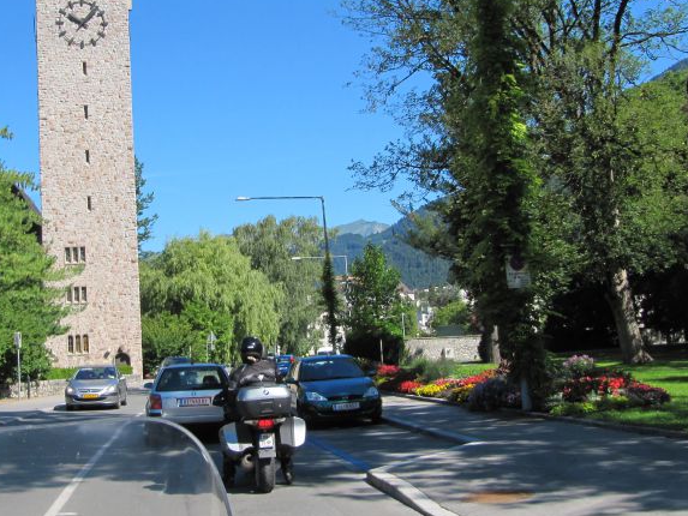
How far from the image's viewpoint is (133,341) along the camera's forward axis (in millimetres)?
58529

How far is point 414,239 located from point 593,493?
27.3 metres

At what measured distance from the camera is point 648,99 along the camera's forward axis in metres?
27.0

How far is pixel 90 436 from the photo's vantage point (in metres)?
2.38

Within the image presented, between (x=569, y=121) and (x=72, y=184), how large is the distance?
41.0 metres

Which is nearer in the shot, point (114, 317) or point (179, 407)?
point (179, 407)

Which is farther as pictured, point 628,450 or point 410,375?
point 410,375

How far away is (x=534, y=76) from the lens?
18445 millimetres

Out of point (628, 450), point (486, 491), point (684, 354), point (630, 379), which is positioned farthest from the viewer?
point (684, 354)

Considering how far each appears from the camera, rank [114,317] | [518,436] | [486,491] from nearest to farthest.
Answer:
1. [486,491]
2. [518,436]
3. [114,317]

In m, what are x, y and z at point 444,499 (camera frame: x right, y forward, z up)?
(1.02, 9.27, -2.46)

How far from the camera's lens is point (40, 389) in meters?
44.2

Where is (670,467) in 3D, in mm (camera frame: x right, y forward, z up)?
(3518, 9993, -2261)

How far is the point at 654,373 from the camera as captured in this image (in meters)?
24.5

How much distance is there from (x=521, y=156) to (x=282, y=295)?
55.0 metres

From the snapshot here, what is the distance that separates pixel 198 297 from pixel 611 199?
41636mm

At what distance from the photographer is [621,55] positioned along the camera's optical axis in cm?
2659

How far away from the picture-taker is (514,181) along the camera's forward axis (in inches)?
698

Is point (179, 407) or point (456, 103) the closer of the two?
point (179, 407)

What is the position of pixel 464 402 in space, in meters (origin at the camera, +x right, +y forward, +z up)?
(2.64, 20.15, -3.19)

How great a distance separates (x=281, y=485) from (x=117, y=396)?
20.0 meters

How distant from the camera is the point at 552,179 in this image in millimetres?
26679

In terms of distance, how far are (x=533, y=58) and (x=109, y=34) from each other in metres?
40.6
